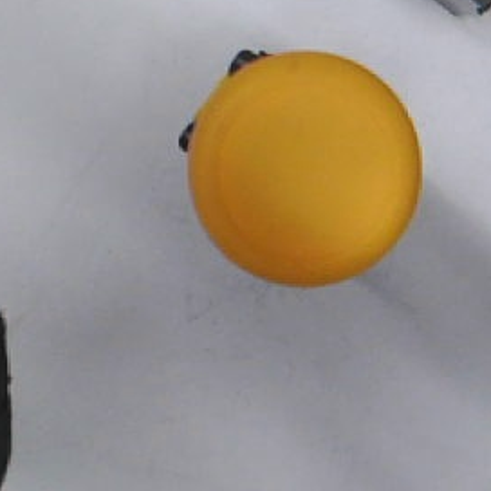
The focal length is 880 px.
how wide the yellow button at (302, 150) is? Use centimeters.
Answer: 3.7 cm
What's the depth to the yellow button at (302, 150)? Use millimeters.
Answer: 141 mm
